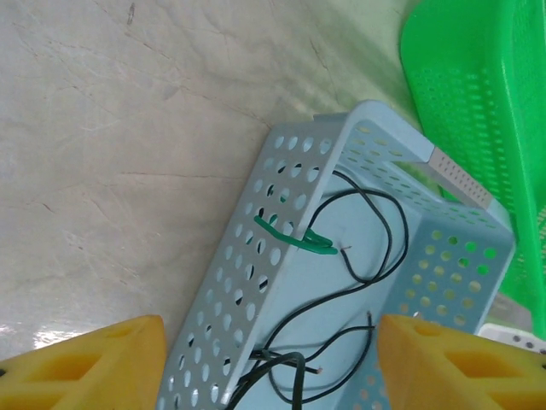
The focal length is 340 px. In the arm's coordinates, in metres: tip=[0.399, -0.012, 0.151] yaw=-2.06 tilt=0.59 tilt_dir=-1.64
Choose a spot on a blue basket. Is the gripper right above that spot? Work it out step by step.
Blue basket: pixel (260, 277)
Spot straight below the gripper: (156, 223)
Gap right in the picture ~ 0.034 m
Gap up in the picture ~ -0.017 m
Picture right, in the arm's axes = (cos(yaw), sin(yaw)) = (cos(-2.06), sin(-2.06)) = (-0.470, -0.883)
Picture up, in the arm's axes = (-sin(yaw), cos(yaw)) = (0.883, -0.470)
Move = gap right * picture right + gap up * picture up = 0.034 * (-0.470, -0.883) + (-0.017) * (0.883, -0.470) = (-0.031, -0.022) m
Target = tip + move = (0.399, -0.012) + (-0.031, -0.022) = (0.368, -0.034) m
Length of the move = sqrt((-0.031)**2 + (-0.022)**2) = 0.038 m
Lined up (within 0.02 m)? 0.038 >= 0.02, so no
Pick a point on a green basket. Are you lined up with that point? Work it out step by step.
Green basket: pixel (474, 55)
Spot straight below the gripper: (156, 223)
Gap right in the picture ~ 0.176 m
Gap up in the picture ~ 0.098 m
Picture right, in the arm's axes = (cos(yaw), sin(yaw)) = (cos(-2.06), sin(-2.06)) = (-0.470, -0.883)
Picture up, in the arm's axes = (-sin(yaw), cos(yaw)) = (0.883, -0.470)
Move = gap right * picture right + gap up * picture up = 0.176 * (-0.470, -0.883) + 0.098 * (0.883, -0.470) = (0.004, -0.201) m
Target = tip + move = (0.399, -0.012) + (0.004, -0.201) = (0.403, -0.213) m
Length of the move = sqrt(0.004**2 + (-0.201)**2) = 0.201 m
Lined up (within 0.02 m)? 0.201 >= 0.02, so no
